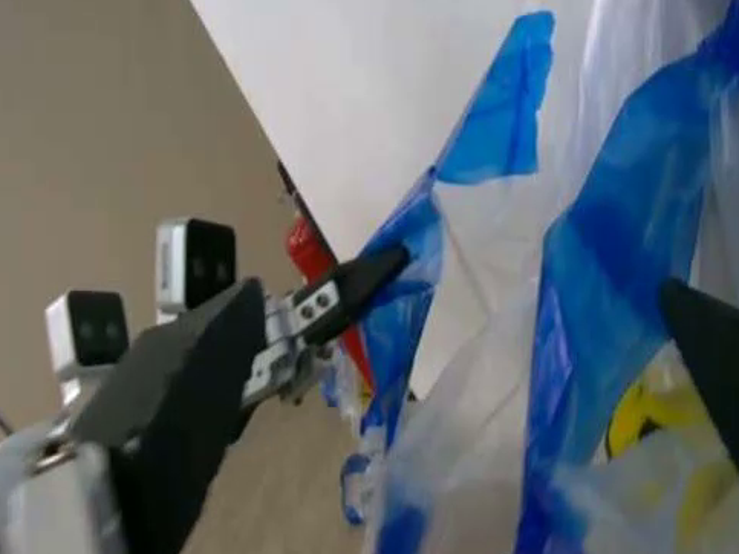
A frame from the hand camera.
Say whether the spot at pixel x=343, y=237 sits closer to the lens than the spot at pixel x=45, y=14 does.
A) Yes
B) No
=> A)
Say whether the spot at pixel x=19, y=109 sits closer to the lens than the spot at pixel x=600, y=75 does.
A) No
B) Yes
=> A)
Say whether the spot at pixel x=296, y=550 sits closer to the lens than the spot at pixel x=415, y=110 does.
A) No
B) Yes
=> A)
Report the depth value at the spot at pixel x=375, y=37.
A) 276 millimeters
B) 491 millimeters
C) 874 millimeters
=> B)
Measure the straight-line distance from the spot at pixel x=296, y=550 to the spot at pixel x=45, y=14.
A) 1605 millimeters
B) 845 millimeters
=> A)
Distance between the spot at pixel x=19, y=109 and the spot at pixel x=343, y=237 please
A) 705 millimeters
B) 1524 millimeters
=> B)
